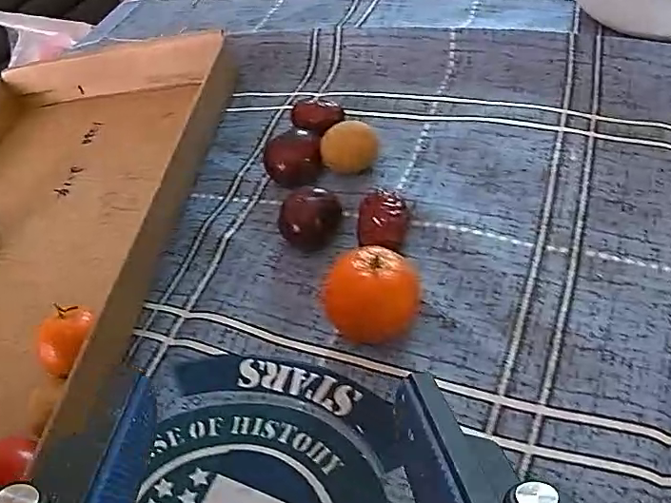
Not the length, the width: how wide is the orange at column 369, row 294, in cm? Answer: Approximately 3.4 cm.
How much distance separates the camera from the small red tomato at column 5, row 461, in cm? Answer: I'd estimate 19.7 cm.
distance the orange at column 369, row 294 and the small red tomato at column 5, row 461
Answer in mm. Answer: Approximately 152 mm.
